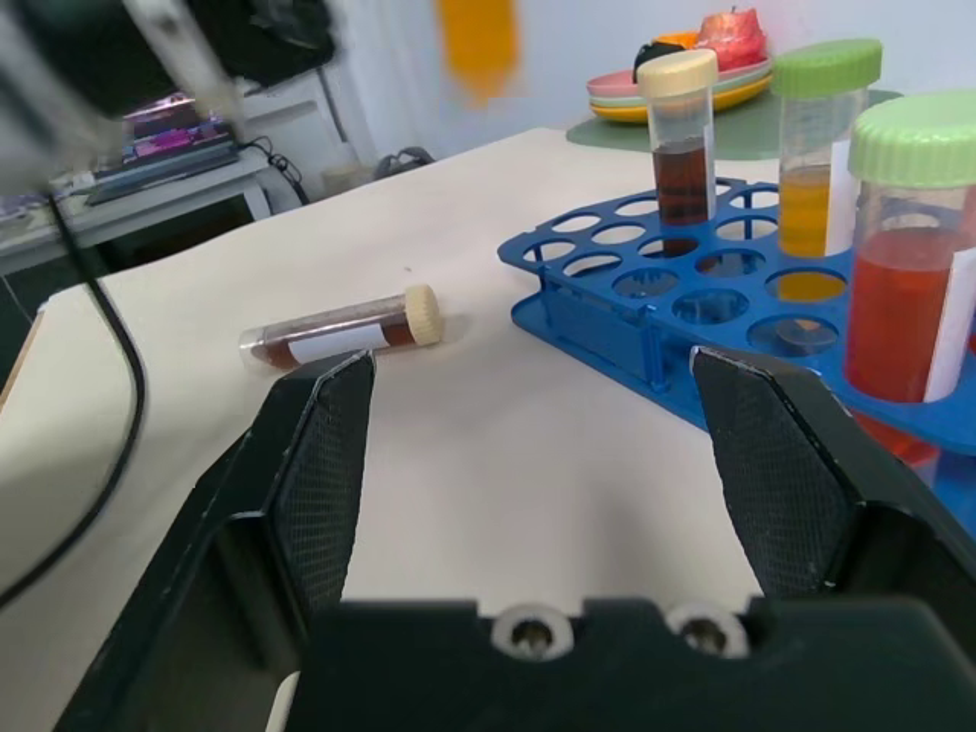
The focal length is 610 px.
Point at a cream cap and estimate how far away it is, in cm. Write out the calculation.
Location: (682, 72)
Edges: (637, 82), (716, 66)
Apparent size = sqrt((716 - 637)^2 + (82 - 66)^2) = 81 px
Actual size ≈ 3.1 cm
Distance = focal length * actual size / apparent size = 610 * 3.1 / 81 = 23.3 cm
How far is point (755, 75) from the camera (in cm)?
60.6
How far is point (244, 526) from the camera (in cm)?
6.0
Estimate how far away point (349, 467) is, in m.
0.085
